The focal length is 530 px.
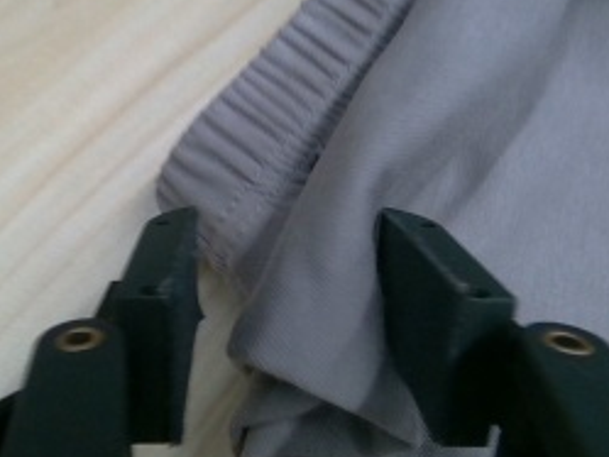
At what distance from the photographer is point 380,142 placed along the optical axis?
0.110 meters

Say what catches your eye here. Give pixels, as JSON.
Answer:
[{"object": "ribbed band", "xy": [275, 116]}]

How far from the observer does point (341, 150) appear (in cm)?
11.1

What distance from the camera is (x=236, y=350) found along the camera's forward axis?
93 millimetres

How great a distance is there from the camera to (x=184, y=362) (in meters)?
0.081

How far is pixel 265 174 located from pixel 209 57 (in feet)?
0.237

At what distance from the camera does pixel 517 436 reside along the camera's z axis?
72 millimetres

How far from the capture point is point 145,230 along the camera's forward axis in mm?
92

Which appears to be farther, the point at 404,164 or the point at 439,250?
the point at 404,164

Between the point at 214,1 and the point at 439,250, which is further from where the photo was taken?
the point at 214,1

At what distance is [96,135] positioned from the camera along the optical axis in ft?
0.511

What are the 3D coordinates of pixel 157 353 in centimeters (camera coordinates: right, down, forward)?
(-2.0, 1.7, 7.2)

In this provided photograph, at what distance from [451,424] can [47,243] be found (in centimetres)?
11.2

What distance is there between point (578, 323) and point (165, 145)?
120 mm

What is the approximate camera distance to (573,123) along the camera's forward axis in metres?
0.175

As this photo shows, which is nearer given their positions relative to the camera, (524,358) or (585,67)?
(524,358)

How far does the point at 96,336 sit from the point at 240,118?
3.07 inches

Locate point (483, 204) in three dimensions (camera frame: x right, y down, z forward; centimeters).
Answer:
(4.7, -0.7, 14.9)
